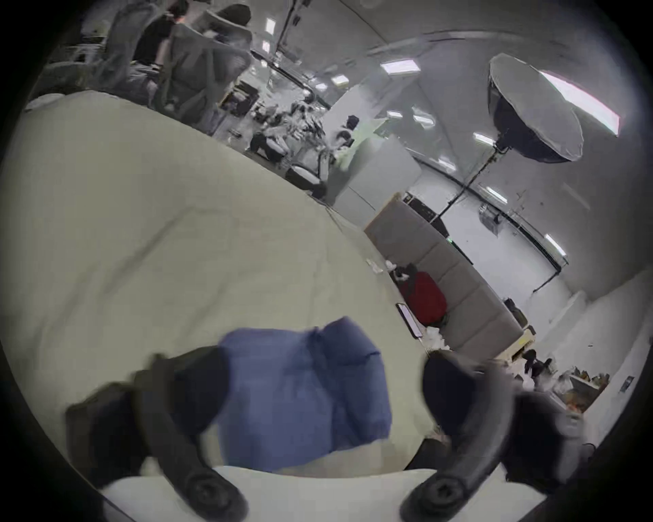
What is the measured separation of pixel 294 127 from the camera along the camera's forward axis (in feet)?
9.68

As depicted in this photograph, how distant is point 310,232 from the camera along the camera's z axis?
628mm

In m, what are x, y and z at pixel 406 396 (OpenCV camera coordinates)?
(0.177, 0.299, 0.340)

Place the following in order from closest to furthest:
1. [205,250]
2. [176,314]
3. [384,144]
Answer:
1. [176,314]
2. [205,250]
3. [384,144]

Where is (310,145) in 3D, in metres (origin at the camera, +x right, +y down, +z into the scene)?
(-0.312, -2.187, 3.240)

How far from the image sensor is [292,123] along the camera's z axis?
285.3 centimetres

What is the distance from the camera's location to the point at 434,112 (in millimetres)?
4919

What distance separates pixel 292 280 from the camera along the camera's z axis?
0.38 meters

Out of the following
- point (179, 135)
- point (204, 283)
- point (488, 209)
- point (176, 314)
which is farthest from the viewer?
point (488, 209)

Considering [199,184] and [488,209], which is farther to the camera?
[488,209]

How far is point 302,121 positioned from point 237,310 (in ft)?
12.15

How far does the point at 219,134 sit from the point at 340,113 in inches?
138.72

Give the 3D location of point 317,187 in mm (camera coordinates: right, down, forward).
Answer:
(-146, -1152, 2880)

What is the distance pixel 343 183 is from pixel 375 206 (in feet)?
2.42

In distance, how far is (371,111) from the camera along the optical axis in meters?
4.53

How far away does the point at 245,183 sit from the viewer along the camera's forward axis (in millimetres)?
556

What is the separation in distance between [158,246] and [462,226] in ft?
23.47

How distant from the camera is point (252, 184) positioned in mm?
589

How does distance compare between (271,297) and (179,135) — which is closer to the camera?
(271,297)

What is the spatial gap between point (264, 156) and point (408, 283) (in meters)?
3.38

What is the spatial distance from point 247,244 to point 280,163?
357.1 centimetres

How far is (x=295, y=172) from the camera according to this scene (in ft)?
8.84

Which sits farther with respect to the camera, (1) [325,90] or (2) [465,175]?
(2) [465,175]
